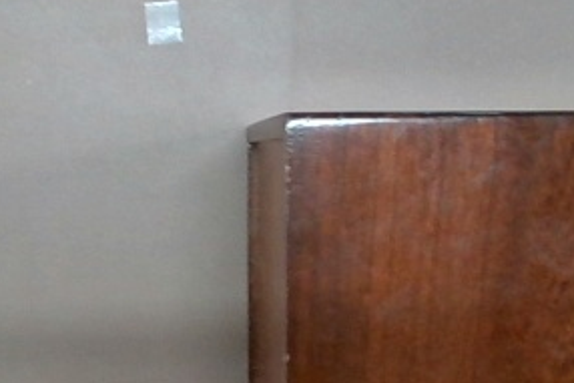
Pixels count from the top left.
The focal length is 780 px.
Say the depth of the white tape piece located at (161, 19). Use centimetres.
55.3 cm
